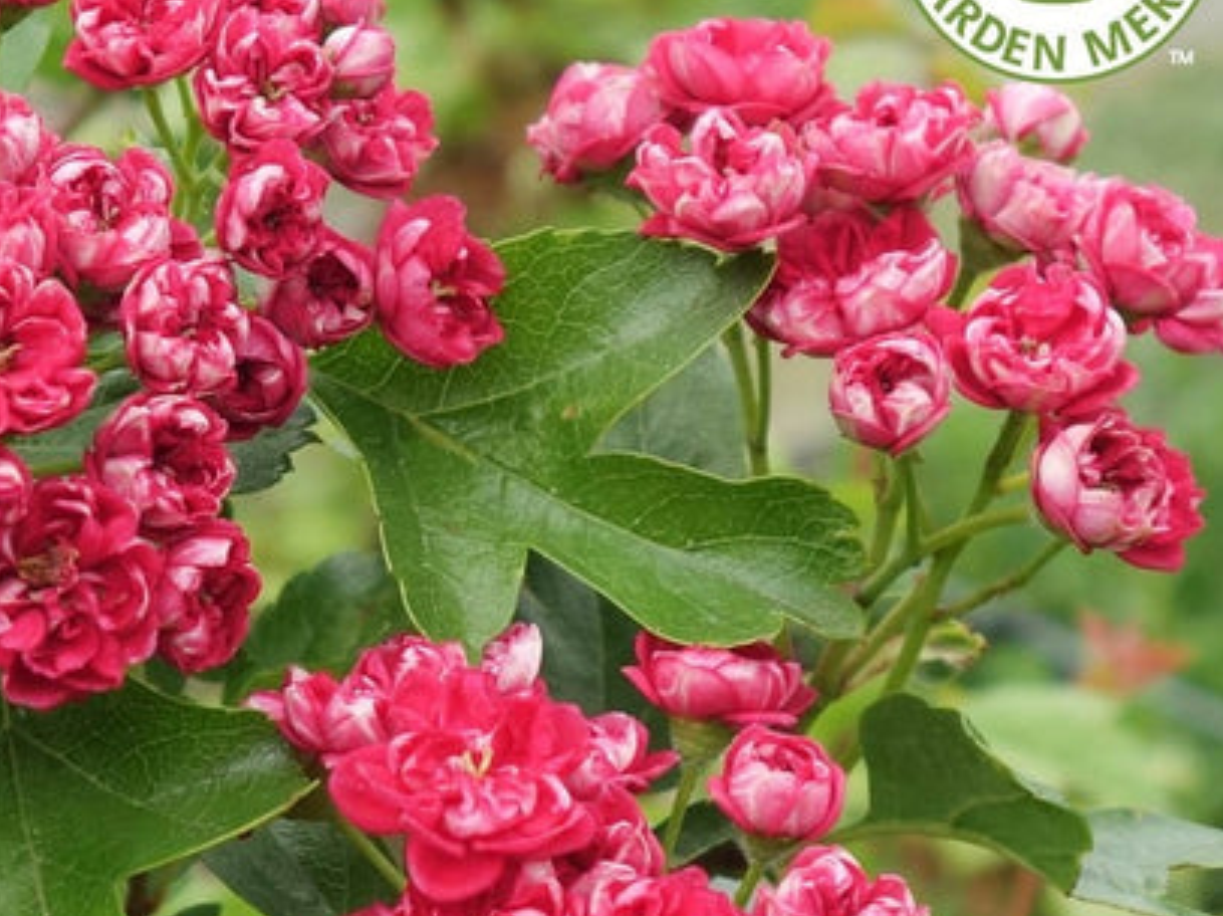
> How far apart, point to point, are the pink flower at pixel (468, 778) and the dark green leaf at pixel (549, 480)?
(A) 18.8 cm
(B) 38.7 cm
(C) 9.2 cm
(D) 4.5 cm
(D) 4.5 cm
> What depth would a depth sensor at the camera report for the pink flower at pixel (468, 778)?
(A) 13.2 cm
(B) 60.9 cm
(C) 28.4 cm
(C) 28.4 cm
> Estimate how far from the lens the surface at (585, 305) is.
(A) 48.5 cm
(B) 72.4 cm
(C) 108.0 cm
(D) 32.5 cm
(D) 32.5 cm
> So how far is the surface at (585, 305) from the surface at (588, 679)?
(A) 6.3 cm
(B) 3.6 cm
(B) 3.6 cm
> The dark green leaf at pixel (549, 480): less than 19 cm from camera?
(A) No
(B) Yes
(A) No
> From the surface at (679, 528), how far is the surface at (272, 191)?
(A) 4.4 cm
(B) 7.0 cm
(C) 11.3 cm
(A) 4.4 cm
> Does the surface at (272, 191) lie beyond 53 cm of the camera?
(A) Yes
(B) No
(B) No
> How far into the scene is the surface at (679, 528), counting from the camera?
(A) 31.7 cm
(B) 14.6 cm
(A) 31.7 cm
